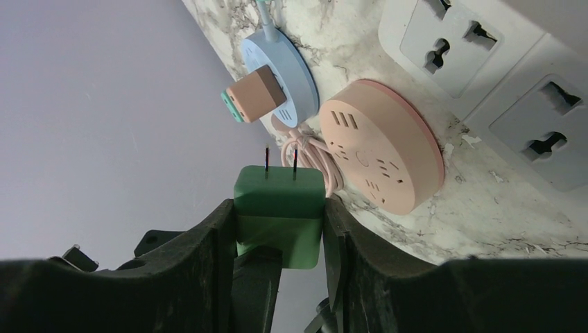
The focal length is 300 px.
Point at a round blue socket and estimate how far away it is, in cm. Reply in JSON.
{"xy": [286, 66], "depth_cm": 28.2}
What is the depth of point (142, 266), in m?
0.070
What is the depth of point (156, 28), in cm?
61.0
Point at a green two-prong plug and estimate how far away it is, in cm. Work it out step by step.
Pixel: (280, 201)
Endpoints: (275, 248), (281, 166)
Size in pixels = √((281 - 275)² + (248 - 166)²) = 82 px
Real size ≈ 3.9 cm
Distance = focal length × real size / size in pixels = 300 × 3.9 / 82 = 14.3 cm
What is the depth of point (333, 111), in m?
0.229
